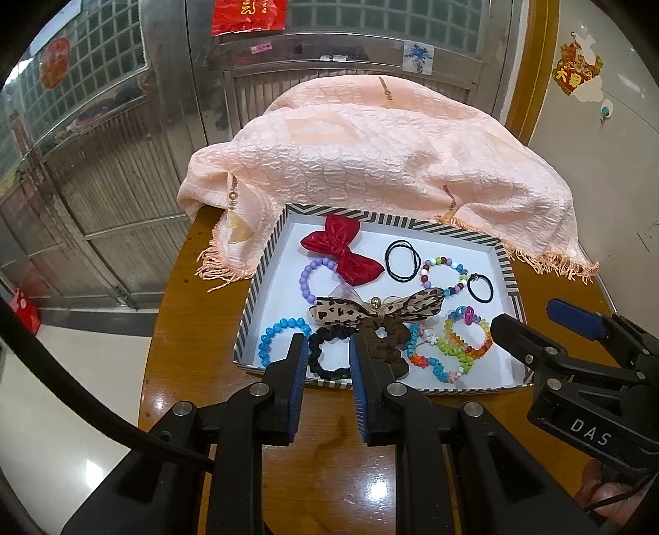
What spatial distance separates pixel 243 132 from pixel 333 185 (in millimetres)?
213

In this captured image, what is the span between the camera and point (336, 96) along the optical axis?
43.2 cm

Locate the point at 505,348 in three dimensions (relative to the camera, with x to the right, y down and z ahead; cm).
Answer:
(10.1, 4.1, 11.5)

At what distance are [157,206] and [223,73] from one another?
1.608 feet

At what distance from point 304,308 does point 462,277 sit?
0.704 ft

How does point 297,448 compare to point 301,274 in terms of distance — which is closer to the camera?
point 297,448

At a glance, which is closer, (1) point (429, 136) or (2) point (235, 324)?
(2) point (235, 324)

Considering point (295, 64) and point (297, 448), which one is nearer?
point (297, 448)

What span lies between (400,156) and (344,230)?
0.14 meters

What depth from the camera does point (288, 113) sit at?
0.38 m

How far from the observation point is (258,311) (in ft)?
0.90

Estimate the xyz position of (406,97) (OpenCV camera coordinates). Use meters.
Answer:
(0.158, -0.374, 0.414)

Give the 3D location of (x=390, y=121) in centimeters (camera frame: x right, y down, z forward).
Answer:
(10.7, -27.9, 38.3)

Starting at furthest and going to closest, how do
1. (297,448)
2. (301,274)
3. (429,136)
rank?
(429,136)
(301,274)
(297,448)

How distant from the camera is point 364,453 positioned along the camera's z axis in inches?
7.80

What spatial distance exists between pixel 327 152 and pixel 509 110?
0.60m

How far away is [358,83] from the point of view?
0.41m

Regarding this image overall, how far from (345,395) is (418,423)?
0.19 meters

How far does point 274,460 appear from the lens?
191mm

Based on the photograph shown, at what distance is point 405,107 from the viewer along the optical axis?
431 millimetres

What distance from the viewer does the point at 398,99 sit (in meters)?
0.42

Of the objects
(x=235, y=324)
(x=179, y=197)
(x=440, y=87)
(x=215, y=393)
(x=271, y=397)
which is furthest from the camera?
(x=440, y=87)

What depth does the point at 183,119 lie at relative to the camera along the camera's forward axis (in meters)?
0.47
